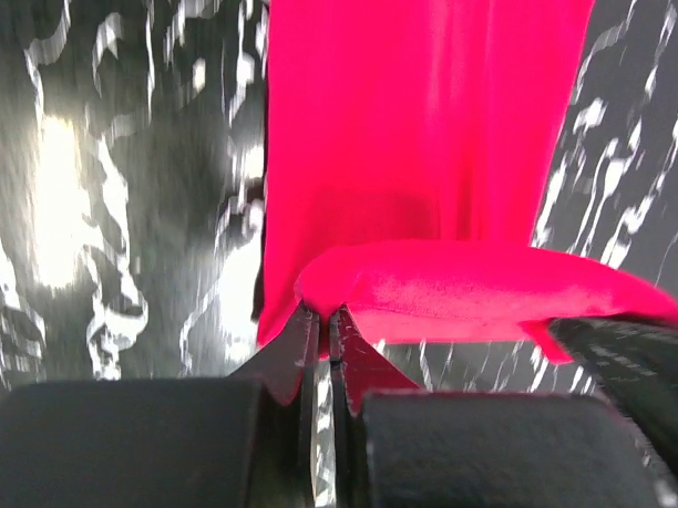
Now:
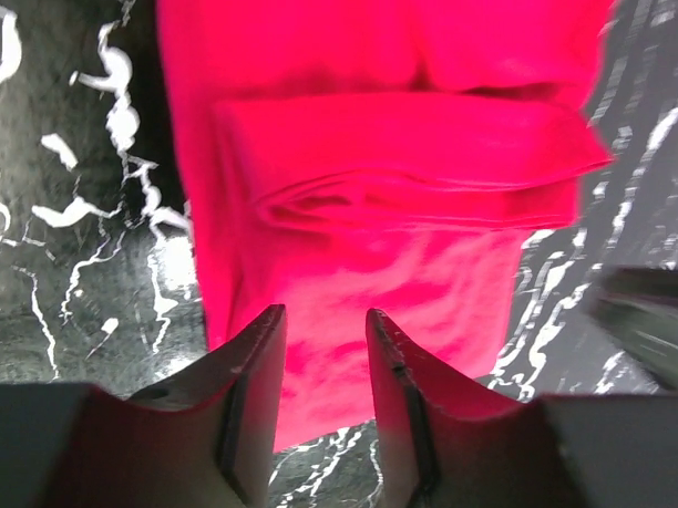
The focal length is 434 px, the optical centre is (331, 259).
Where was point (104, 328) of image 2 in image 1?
[195, 80]
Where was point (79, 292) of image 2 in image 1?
[183, 36]
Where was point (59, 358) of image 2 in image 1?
[155, 98]
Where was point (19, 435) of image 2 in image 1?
on the gripper
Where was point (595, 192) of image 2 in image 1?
[644, 87]
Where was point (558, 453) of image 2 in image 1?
on the gripper
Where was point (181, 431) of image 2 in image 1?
on the gripper
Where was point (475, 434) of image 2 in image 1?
on the gripper
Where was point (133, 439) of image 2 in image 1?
on the gripper
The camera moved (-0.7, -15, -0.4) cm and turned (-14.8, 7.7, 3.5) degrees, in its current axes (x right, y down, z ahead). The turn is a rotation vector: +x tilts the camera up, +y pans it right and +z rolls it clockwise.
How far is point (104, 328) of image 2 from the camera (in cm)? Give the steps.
Match in image 1: (195, 80)
Lens distortion: small
With the camera's turn undone = (195, 80) rotated by (14.8, -7.7, -3.5) degrees = (81, -75)
Parallax in y = -75 - 328 = -403 px
Pixels from centre = -75 - 259 = -334 px
Depth = (focal length · move down - pixels from centre · move ahead) / parallax = (434 · (-15) - (-334) · (-0.4)) / (-403) = (-6510 - 133.6) / (-403) = -6643.6 / (-403) = 16.5 cm
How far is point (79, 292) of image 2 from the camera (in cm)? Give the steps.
Match in image 1: (183, 36)
Lens distortion: small
With the camera's turn undone = (183, 36) rotated by (14.8, -7.7, -3.5) degrees = (54, -140)
Parallax in y = -140 - 292 = -432 px
Pixels from centre = -140 - 259 = -399 px
Depth = (focal length · move down - pixels from centre · move ahead) / parallax = (434 · (-15) - (-399) · (-0.4)) / (-432) = (-6510 - 159.6) / (-432) = -6669.6 / (-432) = 15.4 cm
